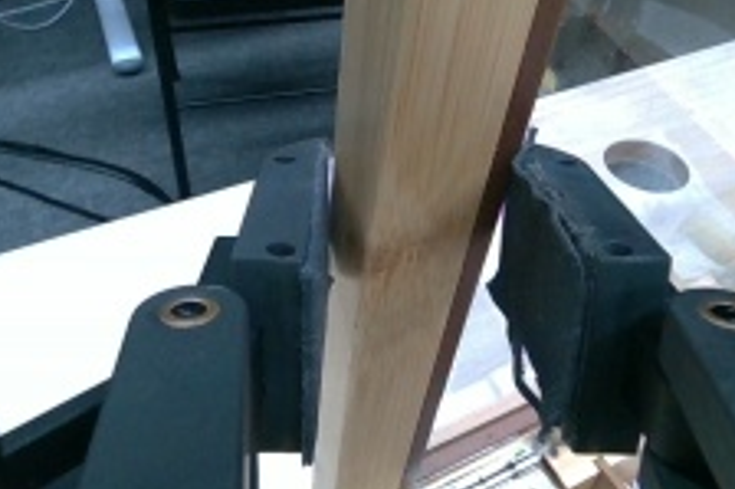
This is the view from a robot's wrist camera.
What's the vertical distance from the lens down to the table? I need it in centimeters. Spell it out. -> twenty-six centimetres
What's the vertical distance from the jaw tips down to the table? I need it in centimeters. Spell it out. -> eighteen centimetres
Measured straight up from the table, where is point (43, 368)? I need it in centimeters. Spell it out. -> zero centimetres
